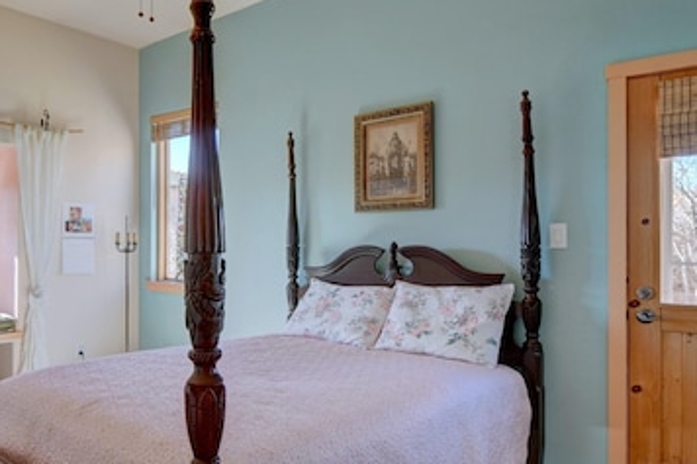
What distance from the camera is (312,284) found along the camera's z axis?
3695 millimetres

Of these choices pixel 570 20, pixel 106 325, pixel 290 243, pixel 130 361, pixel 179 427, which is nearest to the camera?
pixel 179 427

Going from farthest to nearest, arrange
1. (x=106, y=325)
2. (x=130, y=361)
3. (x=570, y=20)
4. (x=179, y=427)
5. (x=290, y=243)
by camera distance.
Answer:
(x=106, y=325)
(x=290, y=243)
(x=570, y=20)
(x=130, y=361)
(x=179, y=427)

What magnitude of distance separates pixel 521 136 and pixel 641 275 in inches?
34.1

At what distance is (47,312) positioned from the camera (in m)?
4.39

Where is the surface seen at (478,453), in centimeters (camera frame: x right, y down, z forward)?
(50, 89, 240)

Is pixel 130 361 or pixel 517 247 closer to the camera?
pixel 130 361

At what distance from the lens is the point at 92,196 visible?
4.75 m

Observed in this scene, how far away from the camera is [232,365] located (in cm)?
257

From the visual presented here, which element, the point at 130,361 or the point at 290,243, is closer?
the point at 130,361

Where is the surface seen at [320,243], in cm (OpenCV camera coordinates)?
(-21, 8, 392)

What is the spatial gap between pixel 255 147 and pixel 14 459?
2864mm

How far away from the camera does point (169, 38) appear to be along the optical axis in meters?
4.89

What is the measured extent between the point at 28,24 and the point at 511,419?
440 centimetres

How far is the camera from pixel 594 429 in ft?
9.77

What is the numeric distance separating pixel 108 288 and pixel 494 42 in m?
3.66

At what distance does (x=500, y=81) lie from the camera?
10.7 ft

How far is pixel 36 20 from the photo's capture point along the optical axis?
4.31m

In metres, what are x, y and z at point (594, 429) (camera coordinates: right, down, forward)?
(1.15, 0.96, 2.98)

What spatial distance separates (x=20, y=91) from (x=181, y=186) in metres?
1.53

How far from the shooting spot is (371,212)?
146 inches

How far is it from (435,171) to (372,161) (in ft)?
1.38
